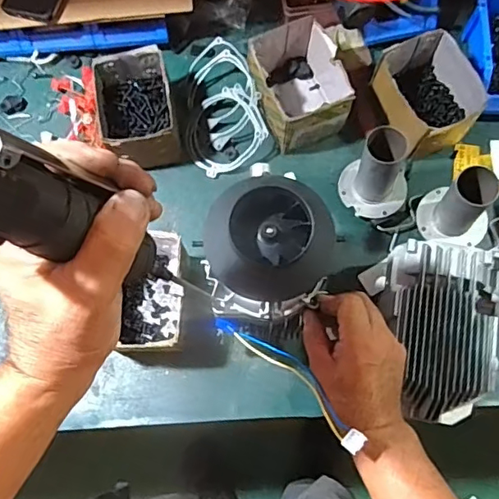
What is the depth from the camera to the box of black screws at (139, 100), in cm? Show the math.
Opposite edges: (123, 52), (149, 169)
Actual size across the view ≈ 17.5 cm
Size in pixels = √((149 - 123)² + (169 - 52)²) = 120 px
Focal length ≈ 530 px
Depth = focal length × actual size / size in pixels = 530 × 17.5 / 120 = 77.3 cm
